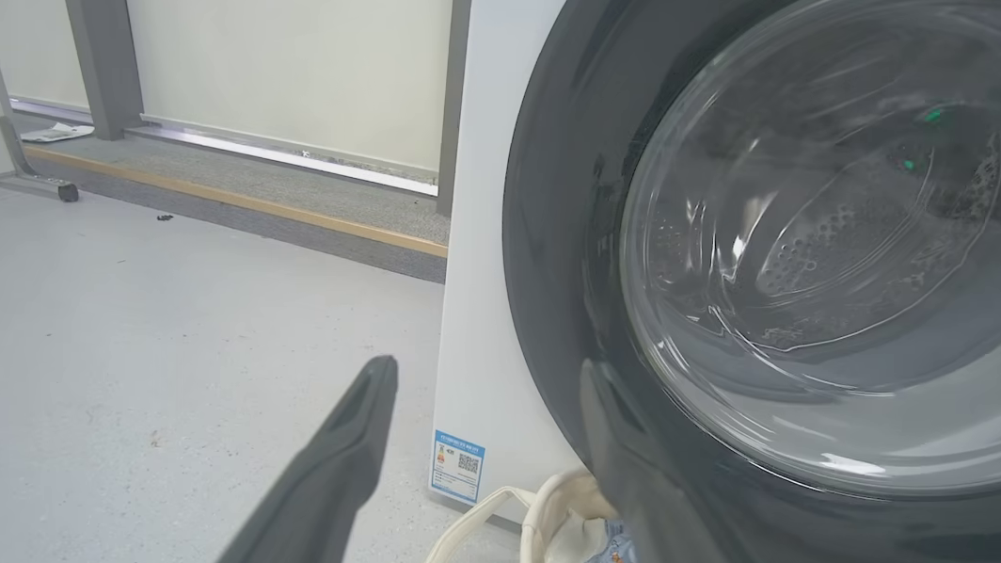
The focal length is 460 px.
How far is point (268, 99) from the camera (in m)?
1.331
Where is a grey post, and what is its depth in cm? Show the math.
Position in the image: (104, 57)
Edge pixels: (80, 68), (135, 57)
Size in the image = sqrt((135 - 80)**2 + (68 - 57)**2) = 56 px
Actual size ~ 15.6 cm
Depth = focal length * actual size / size in the image = 460 * 15.6 / 56 = 128.1 cm
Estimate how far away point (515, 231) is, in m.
0.365
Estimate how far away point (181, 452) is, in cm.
61.7
